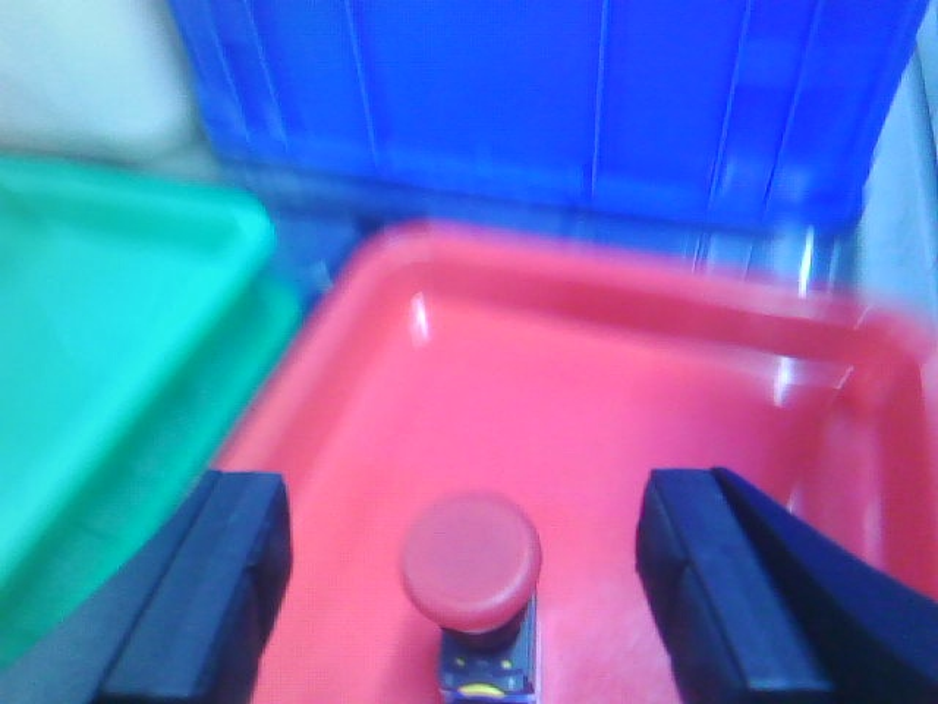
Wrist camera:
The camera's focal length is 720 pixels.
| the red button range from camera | 7 in |
